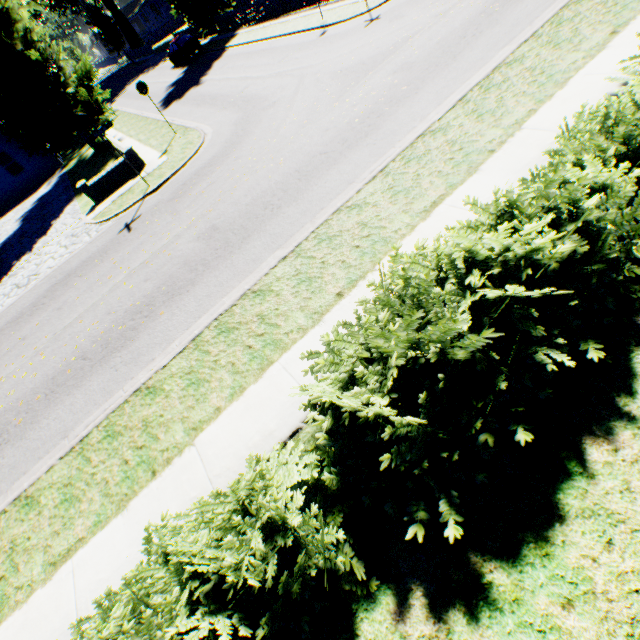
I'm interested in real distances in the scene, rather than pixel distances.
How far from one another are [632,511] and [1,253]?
943 inches

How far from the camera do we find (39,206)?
19219 mm

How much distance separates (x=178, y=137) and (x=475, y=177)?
14878 millimetres

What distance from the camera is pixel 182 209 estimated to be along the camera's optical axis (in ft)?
34.2

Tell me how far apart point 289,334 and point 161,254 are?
5.92 meters

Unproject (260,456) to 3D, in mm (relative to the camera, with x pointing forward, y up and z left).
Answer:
(4145, -1768, 771)

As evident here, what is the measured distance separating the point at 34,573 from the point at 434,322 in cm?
663

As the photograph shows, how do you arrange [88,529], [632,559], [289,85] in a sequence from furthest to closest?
[289,85]
[88,529]
[632,559]

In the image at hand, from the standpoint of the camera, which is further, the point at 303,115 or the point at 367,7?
the point at 367,7

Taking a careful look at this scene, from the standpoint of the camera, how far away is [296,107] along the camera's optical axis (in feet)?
38.1

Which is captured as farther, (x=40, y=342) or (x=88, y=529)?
(x=40, y=342)

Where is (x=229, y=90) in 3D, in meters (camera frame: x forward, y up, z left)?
(17.09, 12.26, 4.83)

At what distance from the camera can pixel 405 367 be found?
3303 millimetres

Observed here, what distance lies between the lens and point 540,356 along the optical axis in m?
3.08

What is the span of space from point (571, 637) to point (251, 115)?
15.9m

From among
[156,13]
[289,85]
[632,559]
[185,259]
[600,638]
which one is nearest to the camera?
[600,638]

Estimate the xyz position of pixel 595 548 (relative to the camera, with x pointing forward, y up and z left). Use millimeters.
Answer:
(2746, -1961, -2364)

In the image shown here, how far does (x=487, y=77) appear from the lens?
7535 mm

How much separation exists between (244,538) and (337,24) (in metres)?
21.4

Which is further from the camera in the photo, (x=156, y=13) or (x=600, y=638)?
(x=156, y=13)

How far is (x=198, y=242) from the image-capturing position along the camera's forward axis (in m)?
8.71

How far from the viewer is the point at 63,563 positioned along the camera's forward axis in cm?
457

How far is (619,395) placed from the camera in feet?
10.7
